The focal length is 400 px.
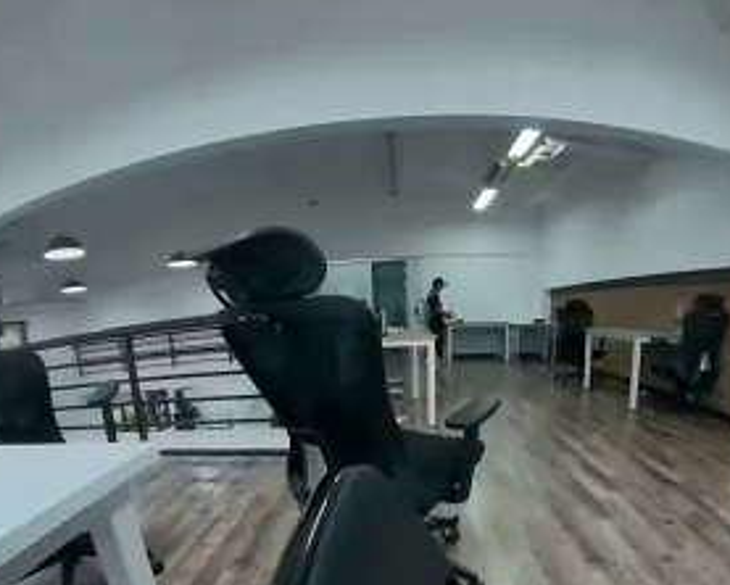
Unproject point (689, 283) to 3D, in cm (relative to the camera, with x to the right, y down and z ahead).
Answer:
(324.7, -33.0, 358.6)

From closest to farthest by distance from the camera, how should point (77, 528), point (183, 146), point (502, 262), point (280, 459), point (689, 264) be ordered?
point (77, 528) → point (280, 459) → point (183, 146) → point (689, 264) → point (502, 262)

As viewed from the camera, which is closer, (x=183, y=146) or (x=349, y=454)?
(x=349, y=454)

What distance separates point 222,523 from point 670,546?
6.653 feet

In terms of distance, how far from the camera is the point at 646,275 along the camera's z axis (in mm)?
4245

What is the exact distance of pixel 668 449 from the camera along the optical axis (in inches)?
91.47

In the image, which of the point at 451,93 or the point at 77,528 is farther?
the point at 451,93

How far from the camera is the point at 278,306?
32.50 inches

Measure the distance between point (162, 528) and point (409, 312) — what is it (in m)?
4.499

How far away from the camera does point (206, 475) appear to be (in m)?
2.205

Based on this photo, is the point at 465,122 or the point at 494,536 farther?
the point at 465,122

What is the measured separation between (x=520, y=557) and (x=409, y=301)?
450.6cm

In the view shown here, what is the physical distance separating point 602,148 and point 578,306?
6.318 feet

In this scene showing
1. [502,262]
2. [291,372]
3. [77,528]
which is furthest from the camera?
[502,262]

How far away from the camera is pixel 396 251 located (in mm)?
5673

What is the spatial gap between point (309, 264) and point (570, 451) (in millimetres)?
2442

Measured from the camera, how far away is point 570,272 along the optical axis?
18.290ft

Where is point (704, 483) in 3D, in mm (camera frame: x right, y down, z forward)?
(2002, 912, 1725)

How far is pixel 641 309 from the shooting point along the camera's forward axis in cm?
432.0

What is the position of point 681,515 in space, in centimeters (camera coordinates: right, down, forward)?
(155.6, 91.9, 141.6)

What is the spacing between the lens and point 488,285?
561.6cm

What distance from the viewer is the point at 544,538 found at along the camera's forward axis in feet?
4.383

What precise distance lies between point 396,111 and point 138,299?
14.152 ft
